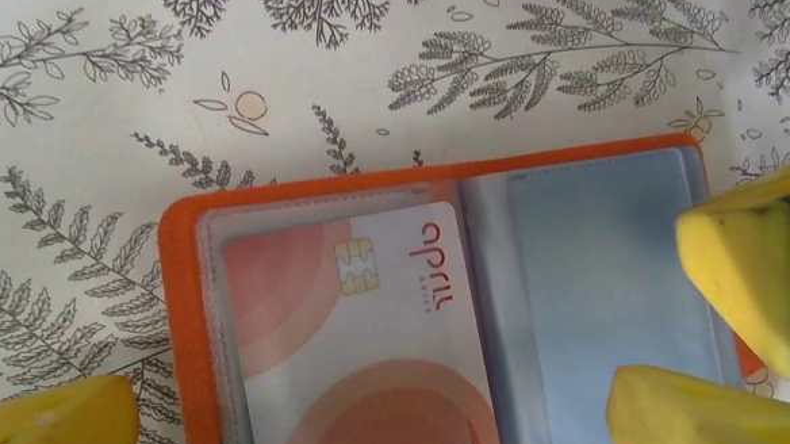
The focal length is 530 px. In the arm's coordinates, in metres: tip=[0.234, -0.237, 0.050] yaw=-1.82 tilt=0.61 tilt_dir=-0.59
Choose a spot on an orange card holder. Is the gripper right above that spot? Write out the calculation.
Orange card holder: pixel (180, 325)
Spot straight below the gripper: (354, 378)
Offset right in the image ≈ -0.035 m
Offset up in the image ≈ 0.013 m
Image right, in the arm's axes = (cos(yaw), sin(yaw)) = (cos(-1.82), sin(-1.82)) = (-0.247, -0.969)
Image up, in the arm's axes = (-sin(yaw), cos(yaw)) = (0.969, -0.247)
Move = offset right × image right + offset up × image up = -0.035 × (-0.247, -0.969) + 0.013 × (0.969, -0.247) = (0.021, 0.031) m
Goal = tip + move = (0.234, -0.237) + (0.021, 0.031) = (0.255, -0.206) m
Length of the move = √(0.021² + 0.031²) = 0.037 m
Lined up (within 0.02 m)? 0.037 ≥ 0.02, so no
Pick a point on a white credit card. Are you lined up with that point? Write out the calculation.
White credit card: pixel (371, 379)
Spot straight below the gripper: (354, 378)
Offset right in the image ≈ 0.004 m
Offset up in the image ≈ 0.000 m
Image right, in the arm's axes = (cos(yaw), sin(yaw)) = (cos(-1.82), sin(-1.82)) = (-0.247, -0.969)
Image up, in the arm's axes = (-sin(yaw), cos(yaw)) = (0.969, -0.247)
Move = offset right × image right + offset up × image up = 0.004 × (-0.247, -0.969) + 0.000 × (0.969, -0.247) = (-0.001, -0.004) m
Goal = tip + move = (0.234, -0.237) + (-0.001, -0.004) = (0.233, -0.241) m
Length of the move = √((-0.001)² + (-0.004)²) = 0.004 m
Lined up (within 0.02 m)? 0.004 < 0.02, so yes
